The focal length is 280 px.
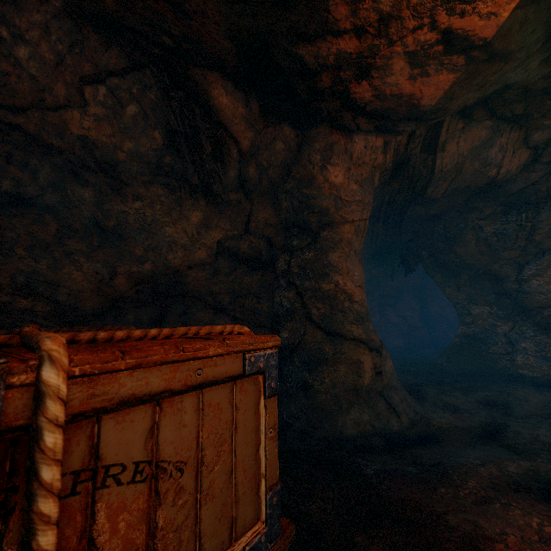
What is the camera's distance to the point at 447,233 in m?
8.28

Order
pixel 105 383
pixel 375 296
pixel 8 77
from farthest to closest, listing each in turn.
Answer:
pixel 375 296, pixel 8 77, pixel 105 383

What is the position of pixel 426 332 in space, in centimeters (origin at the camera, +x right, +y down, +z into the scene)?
(797, 302, 1454)

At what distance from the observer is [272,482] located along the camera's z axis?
1.18 m

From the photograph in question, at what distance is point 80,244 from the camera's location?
12.6 ft

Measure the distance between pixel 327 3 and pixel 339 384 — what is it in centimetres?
474

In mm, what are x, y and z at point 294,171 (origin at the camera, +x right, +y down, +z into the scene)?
(333, -1868, 4961)

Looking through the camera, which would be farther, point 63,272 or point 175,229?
point 175,229

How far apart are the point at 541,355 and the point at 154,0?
32.7ft

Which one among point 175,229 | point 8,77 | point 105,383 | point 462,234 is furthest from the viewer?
point 462,234

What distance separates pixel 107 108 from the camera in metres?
3.68

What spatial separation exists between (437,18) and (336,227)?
282cm

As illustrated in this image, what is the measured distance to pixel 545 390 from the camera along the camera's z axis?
6.02 meters

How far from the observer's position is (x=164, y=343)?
0.94 meters

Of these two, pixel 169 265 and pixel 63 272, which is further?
pixel 169 265

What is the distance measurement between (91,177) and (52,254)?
1282mm

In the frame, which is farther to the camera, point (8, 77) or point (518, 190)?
point (518, 190)

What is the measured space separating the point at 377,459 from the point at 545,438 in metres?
2.71

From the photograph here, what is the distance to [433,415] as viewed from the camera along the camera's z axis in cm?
482

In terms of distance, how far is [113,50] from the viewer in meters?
3.42

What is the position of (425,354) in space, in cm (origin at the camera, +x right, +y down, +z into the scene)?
(689, 361, 1263)

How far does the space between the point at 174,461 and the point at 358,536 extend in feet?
7.65

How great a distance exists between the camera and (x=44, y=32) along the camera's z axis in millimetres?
3031
